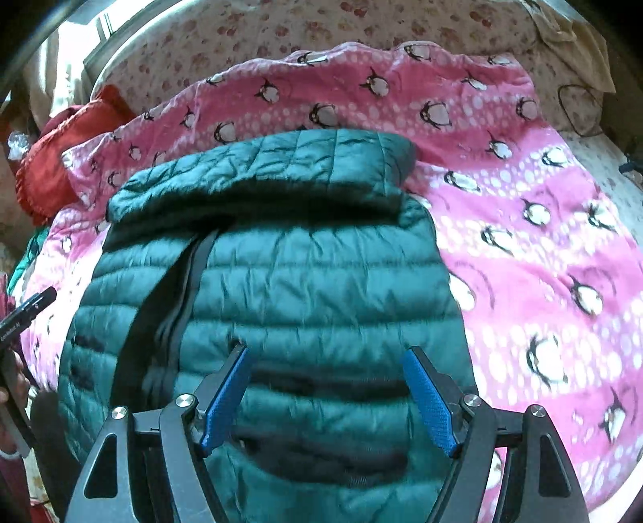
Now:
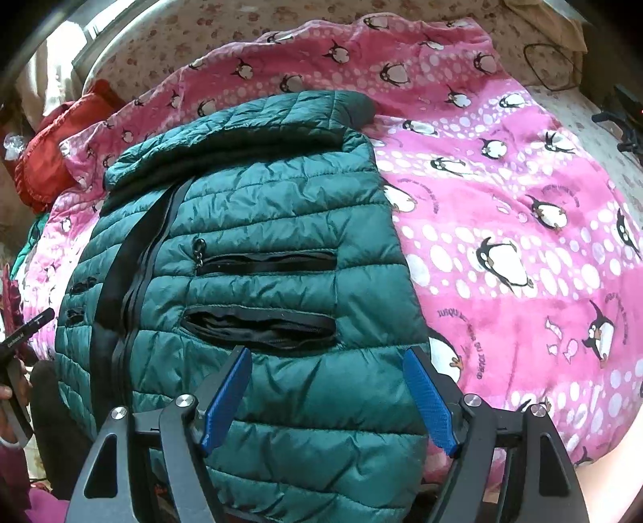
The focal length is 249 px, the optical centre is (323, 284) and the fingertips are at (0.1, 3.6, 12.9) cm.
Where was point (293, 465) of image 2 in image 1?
out of view
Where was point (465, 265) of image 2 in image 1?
[516, 371]
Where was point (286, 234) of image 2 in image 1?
[353, 354]
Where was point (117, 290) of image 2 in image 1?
[134, 374]
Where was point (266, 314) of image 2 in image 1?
[334, 449]
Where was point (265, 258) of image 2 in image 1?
[328, 382]
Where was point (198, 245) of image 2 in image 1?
[235, 345]
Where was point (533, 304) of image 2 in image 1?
[564, 399]
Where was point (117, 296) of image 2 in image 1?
[133, 381]
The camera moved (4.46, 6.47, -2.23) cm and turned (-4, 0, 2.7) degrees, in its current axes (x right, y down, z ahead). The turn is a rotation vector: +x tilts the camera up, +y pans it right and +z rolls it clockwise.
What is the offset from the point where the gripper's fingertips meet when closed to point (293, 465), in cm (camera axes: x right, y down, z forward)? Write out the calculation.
In image 1: out of view, so can't triangulate
Depth by eye ~ 10.9 cm
Right of the camera ~ -1.6 cm
Down from the camera ~ 9.9 cm
From the fingertips = (right, down, depth) - fingertips = (-1.6, 9.9, 10.9) - (0.1, 3.6, 12.9) = (-1.7, 6.3, -2.0) cm
Is that point where the fingertips would close? no
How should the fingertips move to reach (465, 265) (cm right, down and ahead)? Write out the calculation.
In image 1: (516, 371)
Lens distortion: too large to triangulate
Depth by eye ~ 16.8 cm
Right of the camera ~ 10.9 cm
Down from the camera ~ -1.5 cm
From the fingertips = (right, down, depth) - fingertips = (10.9, -1.5, 16.8) - (0.1, 3.6, 12.9) = (10.8, -5.1, 3.9) cm
Is that point where the fingertips would close? no
